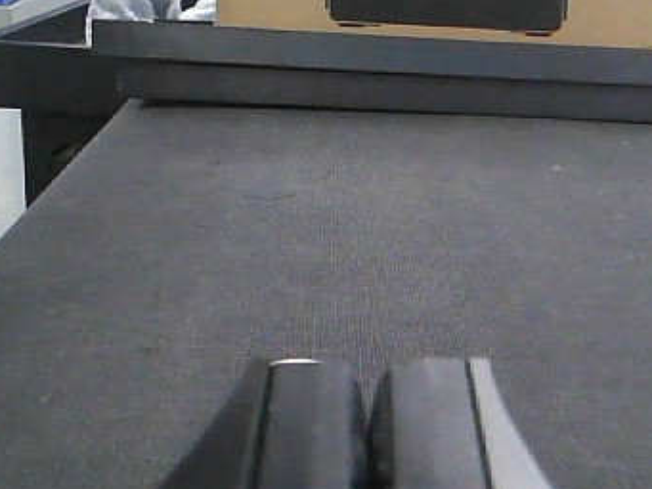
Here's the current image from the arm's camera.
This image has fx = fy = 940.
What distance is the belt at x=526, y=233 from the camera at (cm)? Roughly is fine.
64
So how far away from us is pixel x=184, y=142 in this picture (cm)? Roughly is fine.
83
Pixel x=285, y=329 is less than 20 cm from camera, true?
nope
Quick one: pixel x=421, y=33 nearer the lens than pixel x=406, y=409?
nope
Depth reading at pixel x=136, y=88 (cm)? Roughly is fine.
93
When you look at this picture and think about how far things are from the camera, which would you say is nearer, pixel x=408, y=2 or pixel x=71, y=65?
pixel x=408, y=2
